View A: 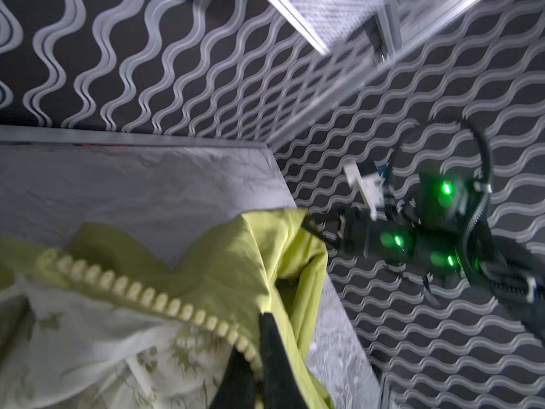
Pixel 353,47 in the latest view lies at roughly 48.7 cm from the camera.
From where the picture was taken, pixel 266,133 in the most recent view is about 65.8 cm away.
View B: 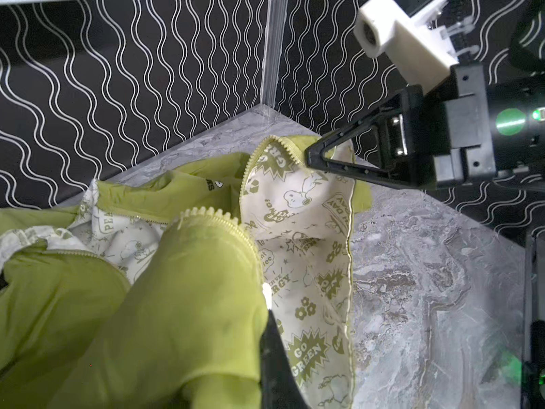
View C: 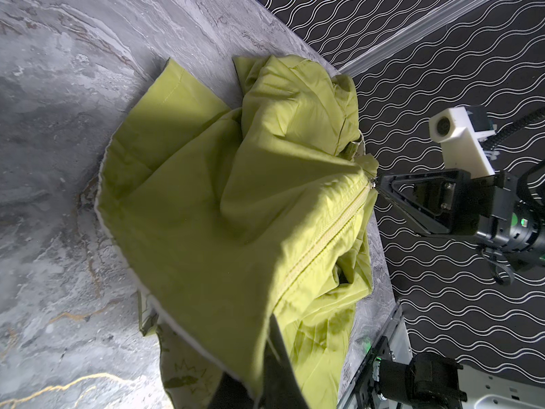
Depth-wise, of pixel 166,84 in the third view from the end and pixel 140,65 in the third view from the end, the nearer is pixel 140,65 in the third view from the end.
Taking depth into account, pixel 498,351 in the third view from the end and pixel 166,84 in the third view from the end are 84.1 cm apart.
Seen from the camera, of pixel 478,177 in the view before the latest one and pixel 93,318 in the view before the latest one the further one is pixel 93,318 in the view before the latest one.
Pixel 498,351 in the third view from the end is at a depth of 54.7 cm.
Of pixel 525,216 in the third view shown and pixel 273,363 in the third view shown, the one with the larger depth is pixel 525,216 in the third view shown.
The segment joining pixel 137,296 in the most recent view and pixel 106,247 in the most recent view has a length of 4.7 cm.
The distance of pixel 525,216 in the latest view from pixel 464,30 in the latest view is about 63.4 cm.
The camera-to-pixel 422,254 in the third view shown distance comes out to 69.2 cm.
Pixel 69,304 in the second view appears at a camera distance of 29.5 cm.
